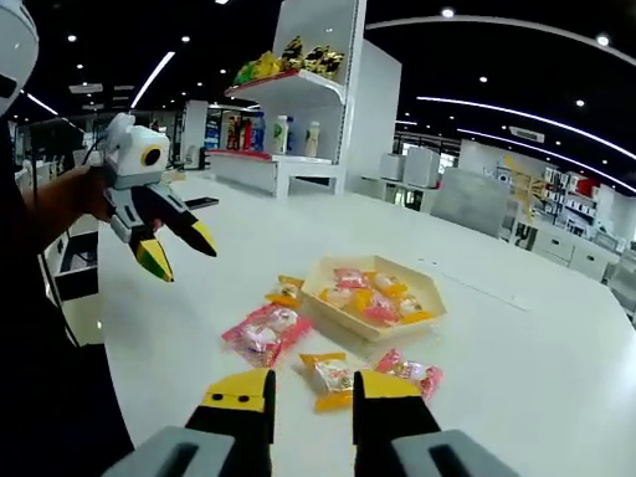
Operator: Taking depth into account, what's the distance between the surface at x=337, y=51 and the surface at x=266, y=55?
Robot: About 0.36 meters.
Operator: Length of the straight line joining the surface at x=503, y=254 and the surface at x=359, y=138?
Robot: I'd say 2.53 meters.
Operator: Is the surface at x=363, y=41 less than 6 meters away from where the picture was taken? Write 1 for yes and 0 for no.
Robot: 1
